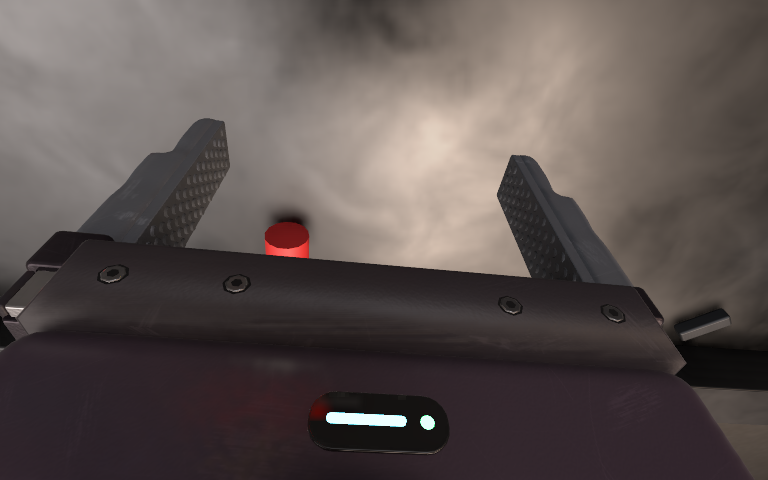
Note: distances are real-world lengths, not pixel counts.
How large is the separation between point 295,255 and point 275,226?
2.4 cm

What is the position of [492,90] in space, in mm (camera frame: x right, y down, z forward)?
(54, -74, 198)

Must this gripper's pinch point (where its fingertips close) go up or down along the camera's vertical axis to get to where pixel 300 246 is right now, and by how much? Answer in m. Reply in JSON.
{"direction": "down", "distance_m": 0.036}

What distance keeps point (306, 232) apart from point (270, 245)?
0.02 m

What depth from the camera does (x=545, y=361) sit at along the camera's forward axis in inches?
2.72

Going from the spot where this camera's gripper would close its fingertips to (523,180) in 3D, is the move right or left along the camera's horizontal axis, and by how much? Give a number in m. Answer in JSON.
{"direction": "right", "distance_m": 0.057}

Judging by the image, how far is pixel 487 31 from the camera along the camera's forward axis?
0.597 ft

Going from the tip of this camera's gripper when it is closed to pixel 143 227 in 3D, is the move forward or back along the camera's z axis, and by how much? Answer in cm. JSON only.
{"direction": "back", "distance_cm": 6.3}

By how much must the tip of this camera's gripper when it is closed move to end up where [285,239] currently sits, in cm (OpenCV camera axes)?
(-5.2, 3.2, 7.2)

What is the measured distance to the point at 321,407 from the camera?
0.177 ft

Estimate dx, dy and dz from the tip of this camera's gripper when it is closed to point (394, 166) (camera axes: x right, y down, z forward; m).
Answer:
(0.011, -0.009, 0.063)

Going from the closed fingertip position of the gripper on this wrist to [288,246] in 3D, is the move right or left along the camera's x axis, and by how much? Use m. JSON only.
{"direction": "left", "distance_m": 0.049}

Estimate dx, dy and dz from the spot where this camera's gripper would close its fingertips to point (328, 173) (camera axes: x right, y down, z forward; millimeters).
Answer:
(-26, -6, 65)

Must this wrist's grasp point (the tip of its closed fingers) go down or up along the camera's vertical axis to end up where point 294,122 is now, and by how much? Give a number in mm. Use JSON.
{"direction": "up", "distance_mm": 29}

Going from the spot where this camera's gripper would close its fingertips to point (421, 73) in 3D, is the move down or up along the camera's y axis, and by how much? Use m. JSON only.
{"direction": "up", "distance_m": 0.048}

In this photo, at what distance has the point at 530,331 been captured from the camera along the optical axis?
0.07m

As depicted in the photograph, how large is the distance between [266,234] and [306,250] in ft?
0.08

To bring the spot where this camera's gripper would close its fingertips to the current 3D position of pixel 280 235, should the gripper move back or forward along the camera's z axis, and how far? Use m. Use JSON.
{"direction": "forward", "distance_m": 0.074}

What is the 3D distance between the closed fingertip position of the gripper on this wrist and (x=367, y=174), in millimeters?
66

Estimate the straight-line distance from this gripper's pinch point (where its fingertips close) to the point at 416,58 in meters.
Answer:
0.06
